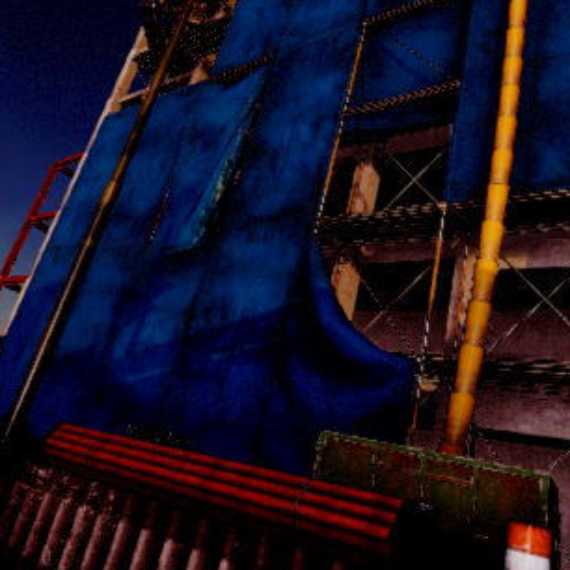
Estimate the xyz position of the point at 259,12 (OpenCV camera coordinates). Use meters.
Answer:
(-1.09, -12.05, 24.98)

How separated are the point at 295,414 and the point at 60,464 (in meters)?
6.25

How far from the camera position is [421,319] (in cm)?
2098

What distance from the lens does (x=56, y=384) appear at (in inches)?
880

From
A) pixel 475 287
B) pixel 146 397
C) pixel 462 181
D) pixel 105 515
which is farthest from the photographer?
pixel 146 397

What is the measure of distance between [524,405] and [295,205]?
849 centimetres

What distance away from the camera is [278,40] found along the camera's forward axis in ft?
75.6

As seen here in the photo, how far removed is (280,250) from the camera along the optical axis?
706 inches

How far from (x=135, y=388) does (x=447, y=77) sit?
13.5 meters

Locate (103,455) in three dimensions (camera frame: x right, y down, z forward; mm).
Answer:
(-2810, 2581, 9577)

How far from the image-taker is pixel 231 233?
19711 mm

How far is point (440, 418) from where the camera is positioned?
14767 millimetres

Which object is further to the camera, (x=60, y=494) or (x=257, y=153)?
(x=257, y=153)

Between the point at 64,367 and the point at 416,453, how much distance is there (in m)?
16.2

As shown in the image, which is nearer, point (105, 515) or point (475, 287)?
point (105, 515)

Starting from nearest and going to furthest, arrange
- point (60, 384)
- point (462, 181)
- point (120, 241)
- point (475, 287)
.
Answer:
point (475, 287) < point (462, 181) < point (60, 384) < point (120, 241)

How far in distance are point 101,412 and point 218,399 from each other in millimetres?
5213

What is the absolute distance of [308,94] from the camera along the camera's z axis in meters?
20.3

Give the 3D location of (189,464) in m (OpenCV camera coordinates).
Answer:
(-1.32, 2.42, 8.53)

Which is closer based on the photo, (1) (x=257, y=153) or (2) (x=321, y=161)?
(2) (x=321, y=161)

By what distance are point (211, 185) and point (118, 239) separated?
5.60m

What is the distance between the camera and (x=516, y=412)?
1389cm

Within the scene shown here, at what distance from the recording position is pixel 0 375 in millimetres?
25240
